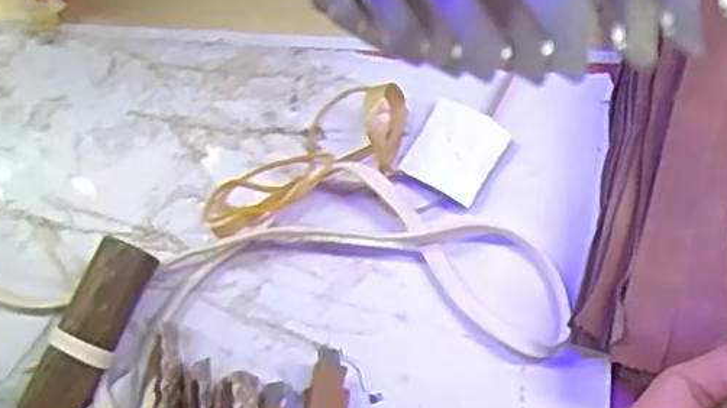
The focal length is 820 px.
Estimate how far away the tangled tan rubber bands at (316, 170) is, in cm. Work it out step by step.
Edge pixels: (206, 199), (406, 119)
Real size: about 9.5 cm
Size in the image = sqrt((406 - 206)^2 + (199 - 119)^2) = 215 px
Depth = focal length * real size / size in the image = 820 * 9.5 / 215 = 36.2 cm
